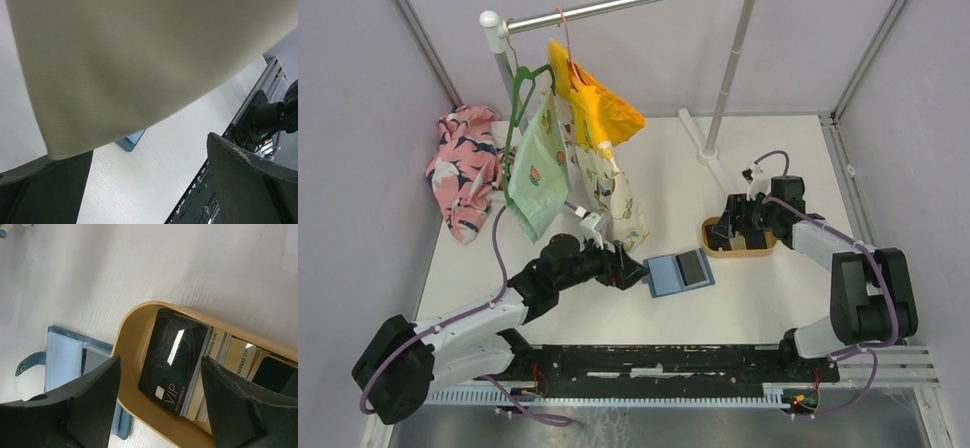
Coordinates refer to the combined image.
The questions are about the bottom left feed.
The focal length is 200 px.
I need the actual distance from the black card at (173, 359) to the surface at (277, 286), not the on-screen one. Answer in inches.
4.0 inches

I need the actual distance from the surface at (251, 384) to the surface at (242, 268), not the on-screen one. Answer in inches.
4.3 inches

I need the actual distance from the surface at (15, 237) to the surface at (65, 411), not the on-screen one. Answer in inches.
14.5 inches

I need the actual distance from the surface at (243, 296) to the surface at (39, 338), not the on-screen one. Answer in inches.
11.5 inches

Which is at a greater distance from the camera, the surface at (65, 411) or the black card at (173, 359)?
the black card at (173, 359)

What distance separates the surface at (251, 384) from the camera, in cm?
8.9 centimeters

